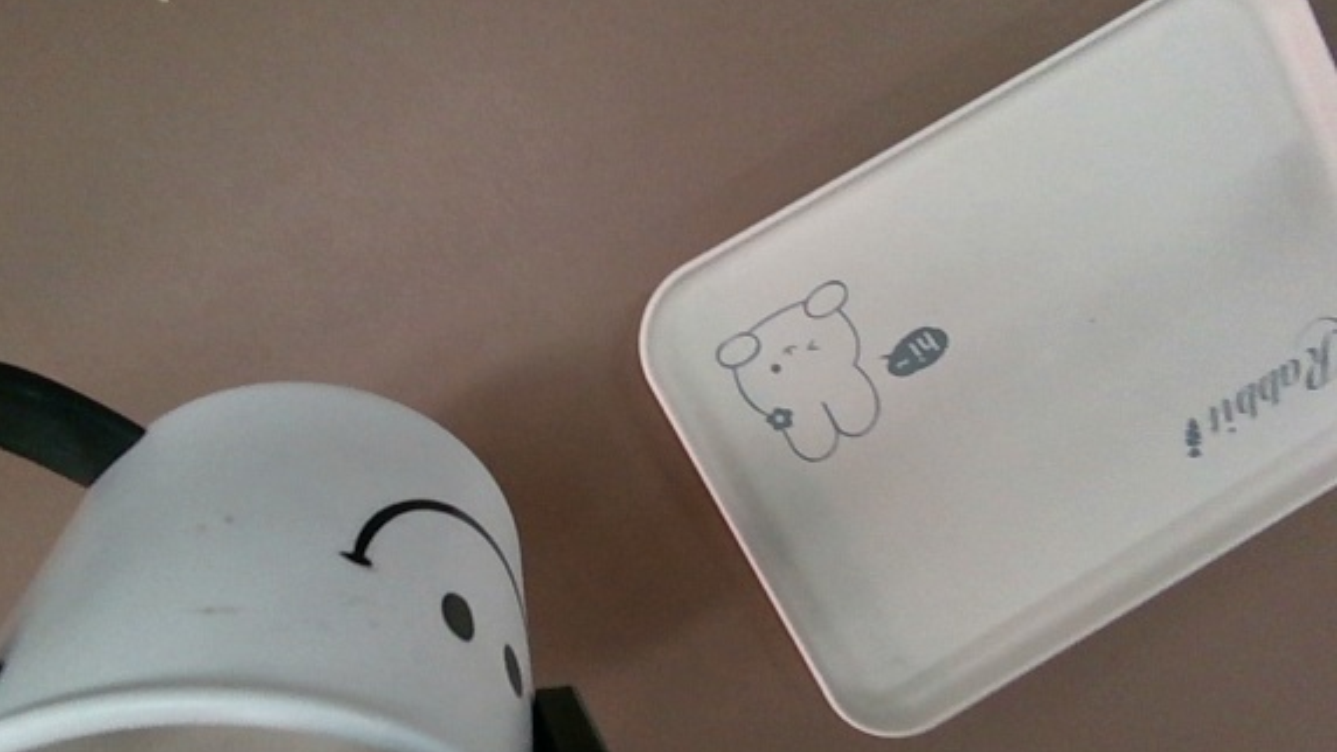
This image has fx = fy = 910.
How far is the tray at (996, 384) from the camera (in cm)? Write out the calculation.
Real span ~ 21.8 cm
Edges: (937, 123), (1191, 568)
Span in pixels = sqrt((1191 - 937)**2 + (568 - 123)**2) = 512 px
Distance from the camera = focal length * real span / span in pixels = 910 * 21.8 / 512 = 38.7 cm
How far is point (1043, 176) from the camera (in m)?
0.366
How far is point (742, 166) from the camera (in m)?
0.356
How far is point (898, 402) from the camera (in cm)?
37.0
